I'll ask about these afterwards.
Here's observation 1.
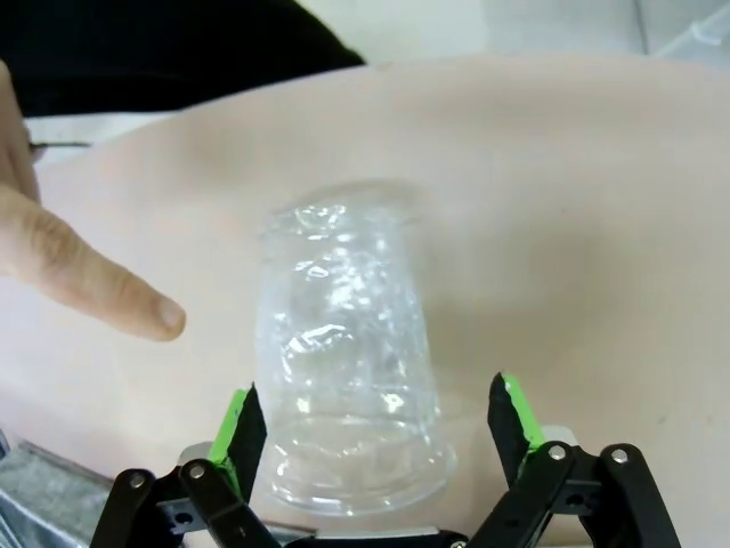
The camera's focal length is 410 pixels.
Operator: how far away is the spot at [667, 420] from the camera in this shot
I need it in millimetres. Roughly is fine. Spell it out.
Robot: one hundred sixty-four millimetres
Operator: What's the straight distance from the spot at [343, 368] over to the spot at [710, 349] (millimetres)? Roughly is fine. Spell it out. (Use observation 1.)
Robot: one hundred eighty-seven millimetres
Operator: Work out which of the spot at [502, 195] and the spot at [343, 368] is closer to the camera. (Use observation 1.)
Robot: the spot at [502, 195]
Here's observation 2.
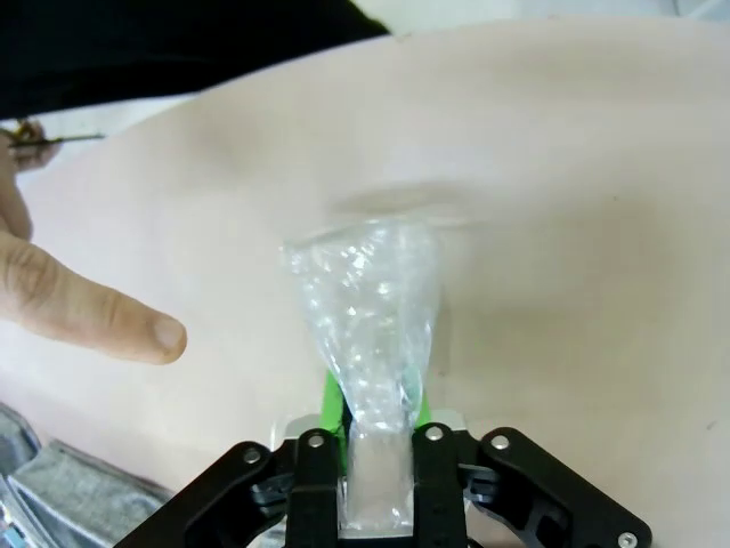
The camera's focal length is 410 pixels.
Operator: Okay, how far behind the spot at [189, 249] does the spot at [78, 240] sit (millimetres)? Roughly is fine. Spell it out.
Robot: thirty-nine millimetres
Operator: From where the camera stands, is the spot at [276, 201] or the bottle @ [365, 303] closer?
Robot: the bottle @ [365, 303]
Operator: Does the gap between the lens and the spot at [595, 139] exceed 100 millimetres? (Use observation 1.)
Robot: yep
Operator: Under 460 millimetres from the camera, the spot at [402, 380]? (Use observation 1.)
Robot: yep
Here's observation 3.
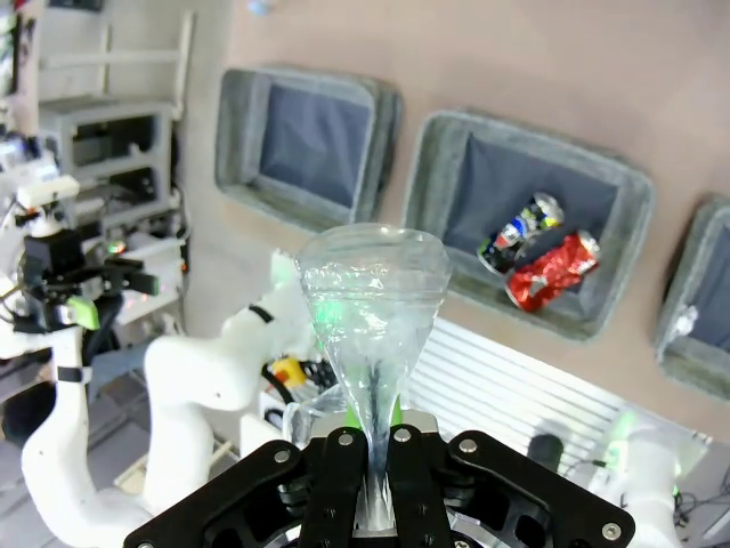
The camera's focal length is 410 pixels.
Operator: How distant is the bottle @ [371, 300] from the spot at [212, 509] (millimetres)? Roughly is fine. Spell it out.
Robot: seventy-four millimetres
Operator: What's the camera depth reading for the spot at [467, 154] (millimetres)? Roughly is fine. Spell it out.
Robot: five hundred twenty-two millimetres
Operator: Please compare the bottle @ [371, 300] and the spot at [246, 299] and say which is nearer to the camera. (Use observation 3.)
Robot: the bottle @ [371, 300]
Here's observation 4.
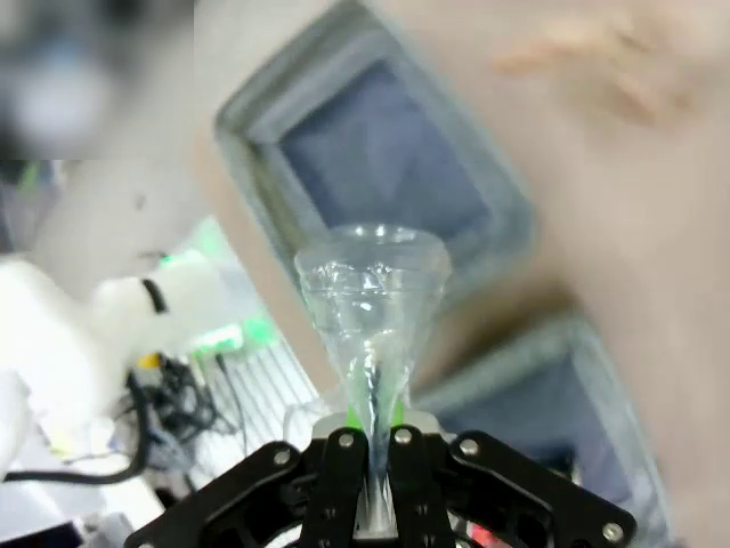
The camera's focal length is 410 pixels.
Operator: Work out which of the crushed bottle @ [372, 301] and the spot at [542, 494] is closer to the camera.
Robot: the spot at [542, 494]
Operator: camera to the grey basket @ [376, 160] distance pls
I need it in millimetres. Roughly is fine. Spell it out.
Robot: four hundred twenty-seven millimetres
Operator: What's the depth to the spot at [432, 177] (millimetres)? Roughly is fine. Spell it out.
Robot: four hundred six millimetres
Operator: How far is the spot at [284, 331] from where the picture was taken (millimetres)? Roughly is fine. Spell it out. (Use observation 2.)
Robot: two hundred two millimetres
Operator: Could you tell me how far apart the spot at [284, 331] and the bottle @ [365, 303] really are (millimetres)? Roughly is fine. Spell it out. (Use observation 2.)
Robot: eighty-four millimetres
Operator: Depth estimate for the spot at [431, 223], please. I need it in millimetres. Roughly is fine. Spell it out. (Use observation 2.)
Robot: one hundred fifty-eight millimetres
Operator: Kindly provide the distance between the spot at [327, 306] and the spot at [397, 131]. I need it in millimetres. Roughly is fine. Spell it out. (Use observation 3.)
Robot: four hundred ninety-five millimetres
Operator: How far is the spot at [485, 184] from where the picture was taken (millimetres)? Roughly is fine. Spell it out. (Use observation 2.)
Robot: one hundred forty-eight millimetres
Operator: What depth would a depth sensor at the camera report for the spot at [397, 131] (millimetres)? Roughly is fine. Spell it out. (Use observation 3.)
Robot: five hundred sixty-six millimetres
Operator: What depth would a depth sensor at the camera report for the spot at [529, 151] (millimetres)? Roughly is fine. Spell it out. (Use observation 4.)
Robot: three hundred seventy-four millimetres
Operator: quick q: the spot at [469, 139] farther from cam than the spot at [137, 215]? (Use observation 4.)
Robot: nope
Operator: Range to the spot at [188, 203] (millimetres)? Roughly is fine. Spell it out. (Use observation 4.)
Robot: one thousand six hundred seventy-three millimetres
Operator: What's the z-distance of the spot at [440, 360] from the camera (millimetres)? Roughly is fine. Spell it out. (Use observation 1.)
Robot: one hundred ninety-two millimetres
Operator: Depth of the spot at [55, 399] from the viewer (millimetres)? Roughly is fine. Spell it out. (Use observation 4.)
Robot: three hundred sixty-one millimetres
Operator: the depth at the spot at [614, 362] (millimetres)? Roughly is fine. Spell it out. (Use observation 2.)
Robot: one hundred forty-eight millimetres
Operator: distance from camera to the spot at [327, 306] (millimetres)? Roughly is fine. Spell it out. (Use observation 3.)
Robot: one hundred twenty-eight millimetres
